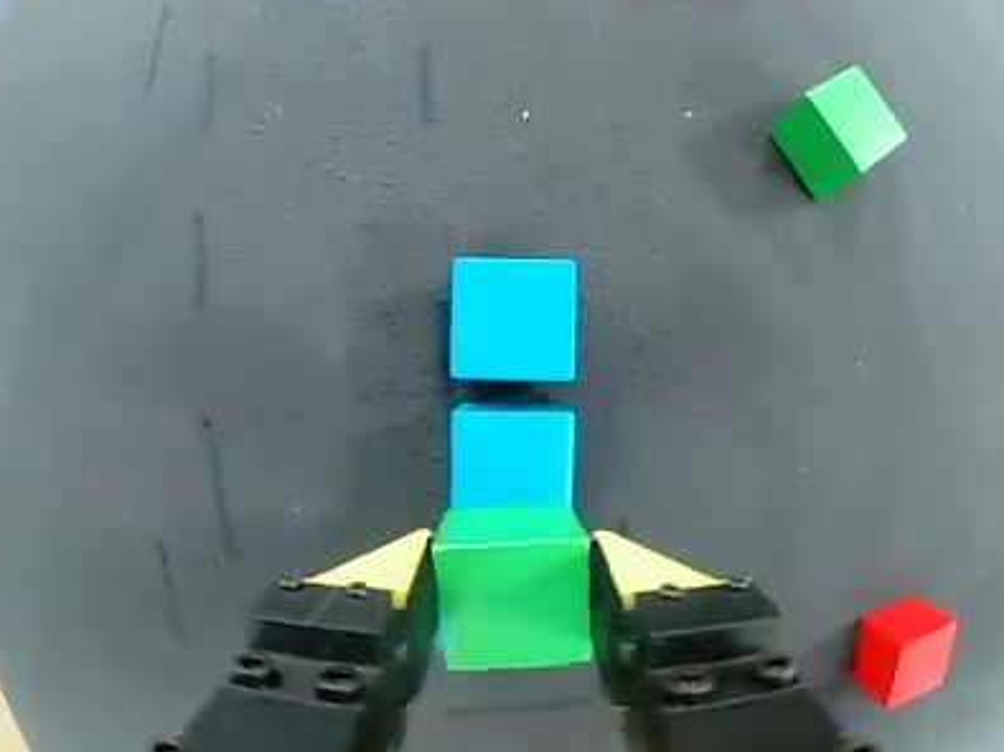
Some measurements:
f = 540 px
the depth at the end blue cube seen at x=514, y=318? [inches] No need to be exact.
In this image, the depth of the end blue cube seen at x=514, y=318 is roughly 5 inches.
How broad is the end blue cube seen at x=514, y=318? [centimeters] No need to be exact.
In reality, the end blue cube seen at x=514, y=318 is 3 centimeters wide.
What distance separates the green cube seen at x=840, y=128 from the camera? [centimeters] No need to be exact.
From the viewpoint of this photo, the green cube seen at x=840, y=128 is 13 centimeters away.
